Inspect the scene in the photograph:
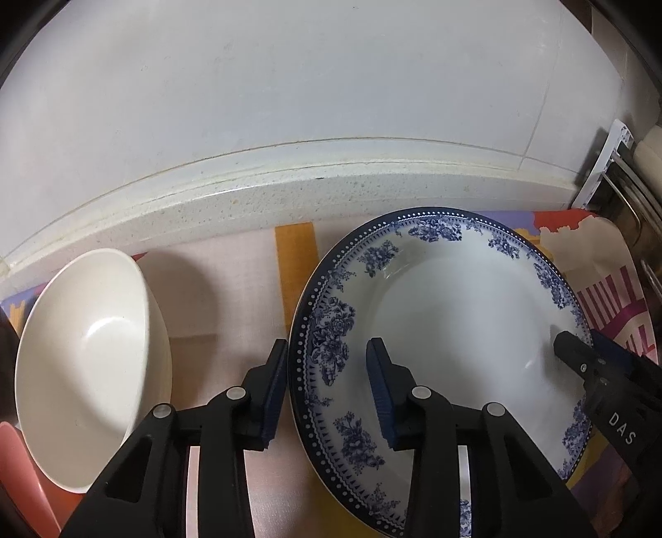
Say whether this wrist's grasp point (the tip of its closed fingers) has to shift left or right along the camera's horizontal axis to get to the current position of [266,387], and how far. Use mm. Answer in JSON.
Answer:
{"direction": "left", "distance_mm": 21}

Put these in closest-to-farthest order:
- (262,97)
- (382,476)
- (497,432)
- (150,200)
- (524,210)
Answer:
(497,432) → (382,476) → (262,97) → (150,200) → (524,210)

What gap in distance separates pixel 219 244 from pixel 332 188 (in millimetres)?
82

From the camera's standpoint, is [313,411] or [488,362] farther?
[488,362]

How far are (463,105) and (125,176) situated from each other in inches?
9.35

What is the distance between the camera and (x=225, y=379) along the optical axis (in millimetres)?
117

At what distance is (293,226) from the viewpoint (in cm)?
16.2

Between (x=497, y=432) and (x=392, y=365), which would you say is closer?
(x=497, y=432)

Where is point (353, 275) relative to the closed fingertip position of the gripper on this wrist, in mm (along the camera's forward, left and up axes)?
(7, -14, 38)

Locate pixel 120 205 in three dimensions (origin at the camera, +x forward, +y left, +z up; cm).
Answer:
(13.1, 14.9, 5.4)

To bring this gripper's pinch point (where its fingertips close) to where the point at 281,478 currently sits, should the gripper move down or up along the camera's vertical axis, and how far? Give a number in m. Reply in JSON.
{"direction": "down", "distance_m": 0.056}

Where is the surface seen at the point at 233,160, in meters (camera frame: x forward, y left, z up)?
(0.138, 0.059, 0.075)

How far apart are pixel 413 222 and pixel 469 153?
0.270 feet

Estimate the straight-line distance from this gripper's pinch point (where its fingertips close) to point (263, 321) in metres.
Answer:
0.04

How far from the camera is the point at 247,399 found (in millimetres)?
72

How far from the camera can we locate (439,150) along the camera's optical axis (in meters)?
0.16

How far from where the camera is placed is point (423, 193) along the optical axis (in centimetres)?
16.9

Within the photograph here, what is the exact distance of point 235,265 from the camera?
0.15 meters

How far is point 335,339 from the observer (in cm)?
11.8

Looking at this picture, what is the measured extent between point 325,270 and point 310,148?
7.8 centimetres

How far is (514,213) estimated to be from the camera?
188 mm

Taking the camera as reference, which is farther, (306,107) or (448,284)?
(448,284)

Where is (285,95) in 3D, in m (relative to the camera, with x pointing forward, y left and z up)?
(0.114, 0.024, 0.104)

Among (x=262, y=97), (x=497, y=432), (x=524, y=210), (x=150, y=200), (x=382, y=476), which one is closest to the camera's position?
(x=497, y=432)

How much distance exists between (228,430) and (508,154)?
10.49 inches

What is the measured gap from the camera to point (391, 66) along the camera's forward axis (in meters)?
0.10

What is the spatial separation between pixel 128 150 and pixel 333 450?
201 millimetres
